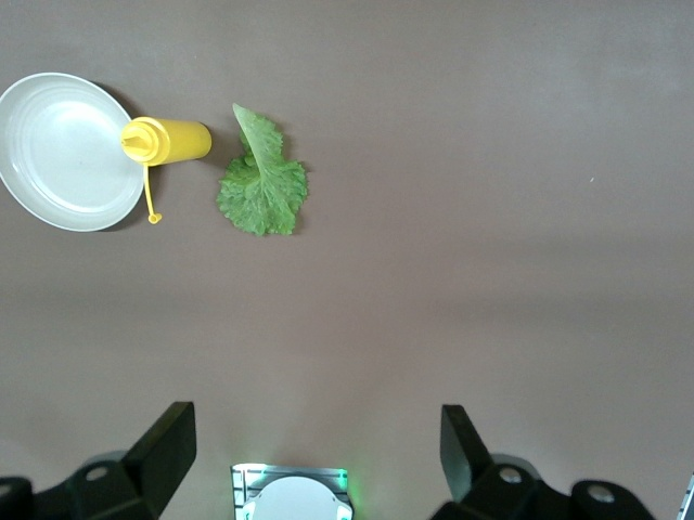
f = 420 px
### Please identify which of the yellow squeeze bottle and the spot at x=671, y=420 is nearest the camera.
yellow squeeze bottle

